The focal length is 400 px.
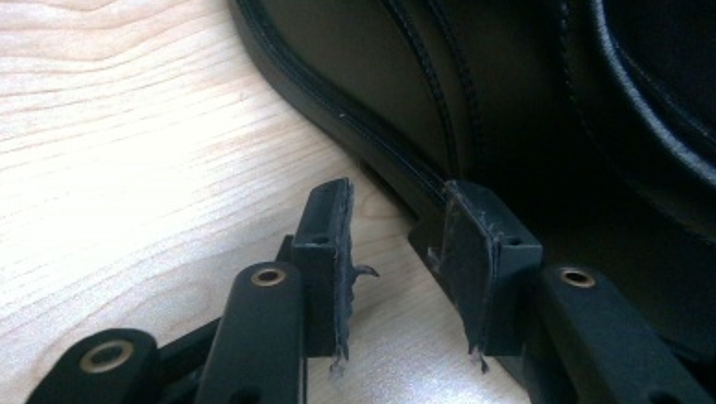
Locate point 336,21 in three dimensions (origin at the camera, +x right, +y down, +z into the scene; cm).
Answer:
(-0.6, -5.5, 12.1)

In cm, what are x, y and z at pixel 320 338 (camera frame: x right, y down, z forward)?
(-0.7, 2.7, 7.8)

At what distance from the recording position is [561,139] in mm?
85

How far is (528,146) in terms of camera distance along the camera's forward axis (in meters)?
0.09

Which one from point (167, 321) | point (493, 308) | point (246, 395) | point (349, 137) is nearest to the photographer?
point (246, 395)

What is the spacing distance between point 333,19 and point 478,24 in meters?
0.05

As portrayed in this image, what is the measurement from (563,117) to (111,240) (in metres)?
0.12

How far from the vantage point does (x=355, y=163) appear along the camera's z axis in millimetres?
150

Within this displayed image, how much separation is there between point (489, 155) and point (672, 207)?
0.116 feet

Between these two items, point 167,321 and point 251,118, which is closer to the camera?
point 167,321

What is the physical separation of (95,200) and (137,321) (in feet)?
0.13

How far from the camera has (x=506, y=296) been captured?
0.07 metres

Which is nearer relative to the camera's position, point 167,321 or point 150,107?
point 167,321

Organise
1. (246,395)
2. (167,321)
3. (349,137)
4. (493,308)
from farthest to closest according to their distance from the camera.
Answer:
(349,137)
(167,321)
(493,308)
(246,395)

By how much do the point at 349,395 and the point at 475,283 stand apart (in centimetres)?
6.0

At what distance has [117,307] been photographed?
0.369 feet

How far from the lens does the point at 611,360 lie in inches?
2.04

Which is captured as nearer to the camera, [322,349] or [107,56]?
[322,349]

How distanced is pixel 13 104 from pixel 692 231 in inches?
7.41

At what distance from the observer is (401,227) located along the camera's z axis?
143mm

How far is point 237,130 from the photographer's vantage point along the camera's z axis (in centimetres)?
14.5

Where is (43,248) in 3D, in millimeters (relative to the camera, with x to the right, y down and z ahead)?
(-90, 13, 114)

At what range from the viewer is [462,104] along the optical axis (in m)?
0.10
